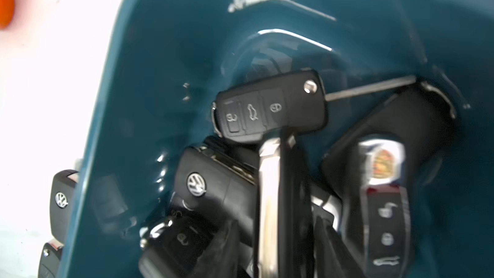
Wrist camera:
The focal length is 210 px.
**Question:** Say whether the car key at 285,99 is more than 20 millimeters off the line the gripper points along. Answer yes or no.
**Answer:** Yes

**Question:** Based on the image, should the gripper go left or right to approach the dark teal storage box at 242,5?
**Answer:** Left

**Question:** Moving 100 millimeters along the pointing direction, do the gripper's fingertips undershoot the dark teal storage box at 242,5? Answer yes or no.
**Answer:** No

**Question:** Tell me whether the dark teal storage box at 242,5 needs to go down or up in the image to reach the car key.
**Answer:** Down

